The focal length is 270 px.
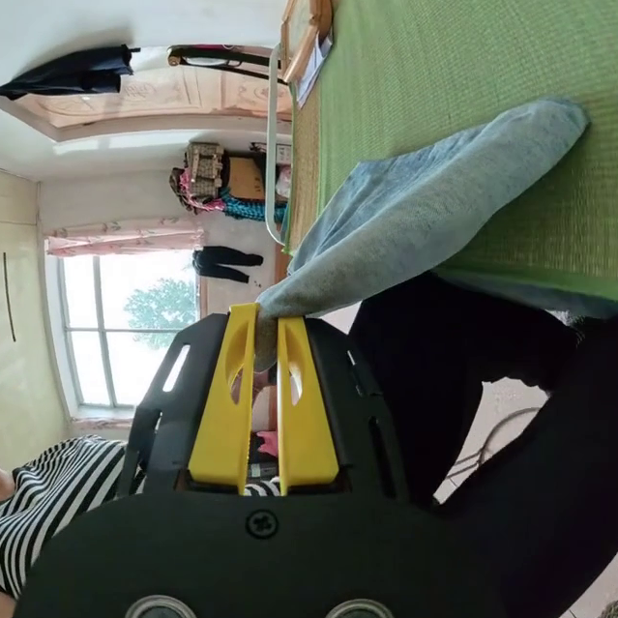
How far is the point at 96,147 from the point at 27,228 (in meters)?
1.773

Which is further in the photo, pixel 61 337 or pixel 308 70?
pixel 61 337

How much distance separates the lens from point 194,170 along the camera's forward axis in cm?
226.4

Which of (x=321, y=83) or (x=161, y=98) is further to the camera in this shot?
(x=161, y=98)

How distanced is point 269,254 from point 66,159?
9.256 feet

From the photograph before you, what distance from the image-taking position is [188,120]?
190.2 centimetres

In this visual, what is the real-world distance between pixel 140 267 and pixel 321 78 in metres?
3.441

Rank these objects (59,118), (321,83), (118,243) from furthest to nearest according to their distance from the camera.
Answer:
(118,243)
(59,118)
(321,83)

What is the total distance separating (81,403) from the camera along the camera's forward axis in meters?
3.411

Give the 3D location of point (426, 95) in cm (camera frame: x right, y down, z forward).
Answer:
(19.0, -32.0, 32.4)

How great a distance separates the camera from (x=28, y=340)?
7.892 ft

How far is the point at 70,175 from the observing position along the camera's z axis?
96.32 inches

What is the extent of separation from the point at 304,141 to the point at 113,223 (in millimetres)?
3171

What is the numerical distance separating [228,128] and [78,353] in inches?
154.87

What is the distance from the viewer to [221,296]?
3.501m

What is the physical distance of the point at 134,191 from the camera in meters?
2.804

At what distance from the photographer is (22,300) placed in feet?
7.584

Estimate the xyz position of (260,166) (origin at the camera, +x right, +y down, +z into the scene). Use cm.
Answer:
(-46.6, -148.2, 259.3)

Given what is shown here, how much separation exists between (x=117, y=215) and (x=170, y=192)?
781 mm

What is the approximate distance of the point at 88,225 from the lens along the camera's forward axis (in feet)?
8.975

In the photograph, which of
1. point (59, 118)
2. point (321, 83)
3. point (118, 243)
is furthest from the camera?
point (118, 243)

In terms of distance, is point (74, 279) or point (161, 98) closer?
point (161, 98)

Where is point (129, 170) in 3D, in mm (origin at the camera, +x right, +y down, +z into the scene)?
(-2197, -1779, 2683)
